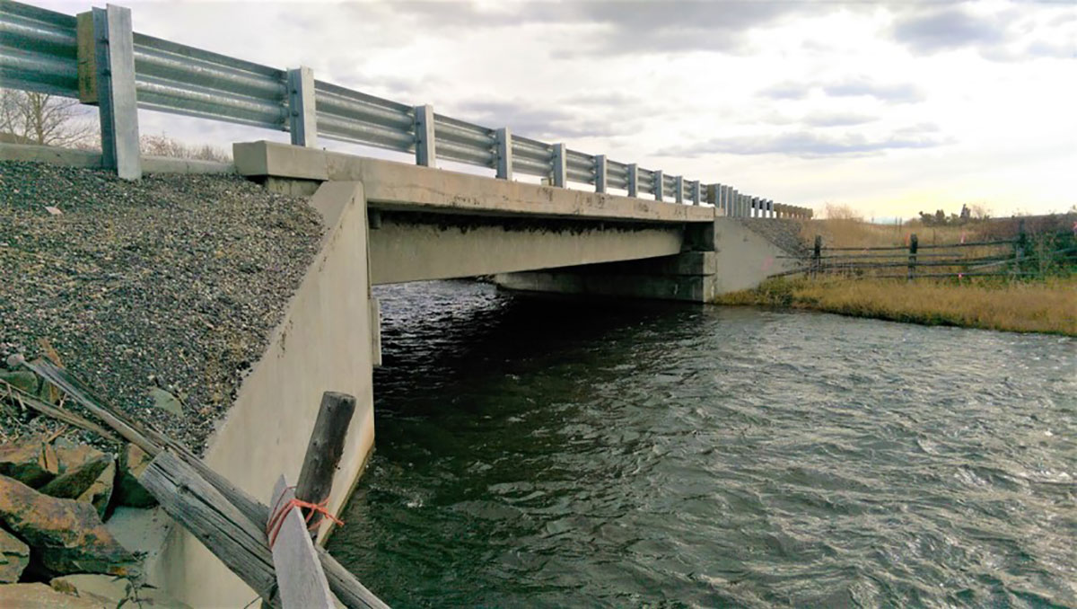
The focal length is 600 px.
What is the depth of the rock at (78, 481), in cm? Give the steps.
Endpoints: (39, 488), (105, 515)
Actual span ≈ 29.8 cm
Span in the image = sqrt((105 - 39)^2 + (515 - 488)^2) = 71 px
Depth = focal length * actual span / span in the image = 600 * 29.8 / 71 = 251.8 cm
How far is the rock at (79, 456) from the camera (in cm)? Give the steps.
Endpoints: (55, 455), (104, 455)
Actual span ≈ 21.4 cm
Span in the image = 104 - 55 = 49 px
Depth = focal length * actual span / span in the image = 600 * 21.4 / 49 = 262.0 cm
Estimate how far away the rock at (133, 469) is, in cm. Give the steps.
Endpoints: (135, 445), (135, 508)
Actual span ≈ 28.1 cm
Span in the image = 508 - 445 = 63 px
Depth = focal length * actual span / span in the image = 600 * 28.1 / 63 = 267.6 cm
